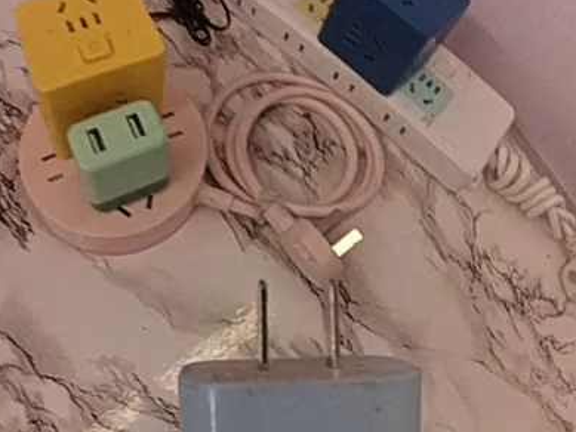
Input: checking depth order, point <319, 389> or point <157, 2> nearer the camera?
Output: From the camera's viewpoint, the closer of point <319, 389> and point <157, 2> is point <319, 389>.
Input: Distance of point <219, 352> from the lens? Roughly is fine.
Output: The z-distance from the camera to point <219, 352> is 257 millimetres.
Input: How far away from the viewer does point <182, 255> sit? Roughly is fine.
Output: The estimated depth of point <182, 255> from the camera is 271 millimetres.
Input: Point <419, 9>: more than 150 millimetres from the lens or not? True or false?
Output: True
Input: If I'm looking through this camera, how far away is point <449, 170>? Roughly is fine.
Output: In this image, the depth of point <449, 170> is roughly 314 millimetres.
